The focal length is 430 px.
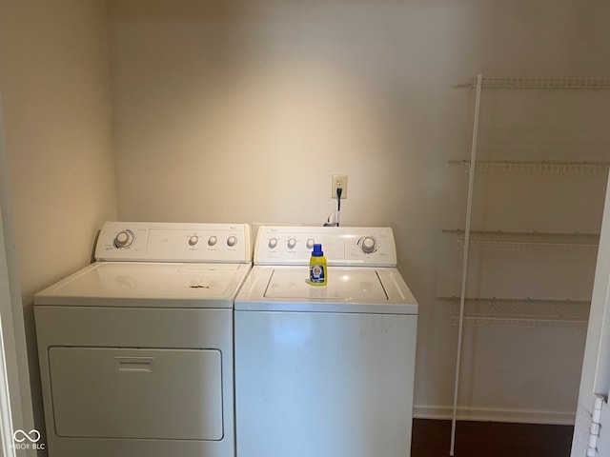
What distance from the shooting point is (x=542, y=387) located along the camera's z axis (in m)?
2.23

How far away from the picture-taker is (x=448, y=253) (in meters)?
2.15

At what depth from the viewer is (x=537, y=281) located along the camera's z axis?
2.13 meters

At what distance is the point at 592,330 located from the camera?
0.71 metres

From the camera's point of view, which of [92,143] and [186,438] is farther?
[92,143]

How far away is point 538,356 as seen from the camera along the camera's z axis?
2213mm

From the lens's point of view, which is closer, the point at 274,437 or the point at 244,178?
the point at 274,437

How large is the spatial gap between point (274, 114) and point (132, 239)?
2.88ft

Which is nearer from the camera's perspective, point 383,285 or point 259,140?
point 383,285

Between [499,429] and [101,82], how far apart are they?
8.46 feet

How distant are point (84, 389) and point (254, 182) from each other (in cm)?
114

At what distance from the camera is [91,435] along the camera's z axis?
4.91ft

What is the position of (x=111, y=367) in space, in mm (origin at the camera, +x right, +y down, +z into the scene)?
(-650, 470, 1447)

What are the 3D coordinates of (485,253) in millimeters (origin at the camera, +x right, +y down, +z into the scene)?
(895, 125, 2129)

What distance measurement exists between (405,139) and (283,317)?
1117 millimetres

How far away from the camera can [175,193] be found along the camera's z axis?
2148mm

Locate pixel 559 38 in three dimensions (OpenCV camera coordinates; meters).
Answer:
(1.16, -0.86, 1.95)

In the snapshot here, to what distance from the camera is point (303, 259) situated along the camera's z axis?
1903mm

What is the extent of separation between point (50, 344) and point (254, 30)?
156 centimetres

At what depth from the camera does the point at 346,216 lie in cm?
214

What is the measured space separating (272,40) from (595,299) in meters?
1.76
